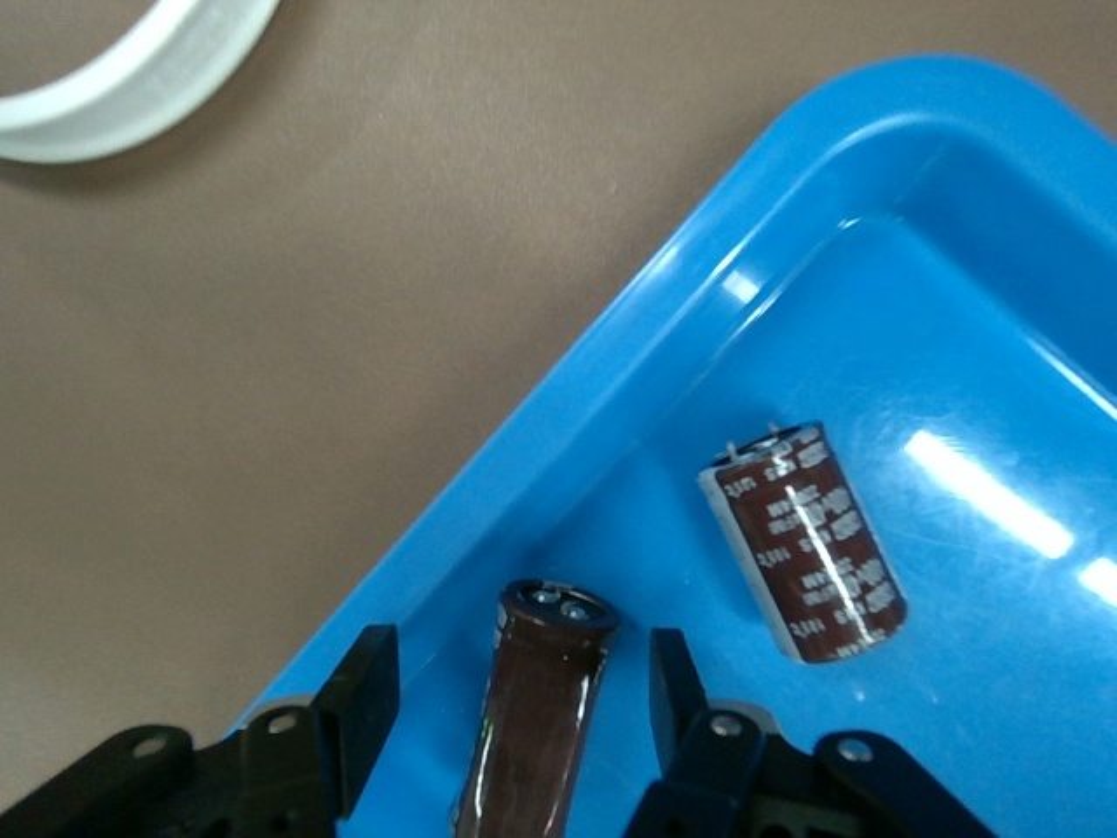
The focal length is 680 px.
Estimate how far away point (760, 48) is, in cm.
16.1
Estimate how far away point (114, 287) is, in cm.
19.3
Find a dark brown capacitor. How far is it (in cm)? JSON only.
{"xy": [781, 498], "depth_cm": 13.8}
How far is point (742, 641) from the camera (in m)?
0.168
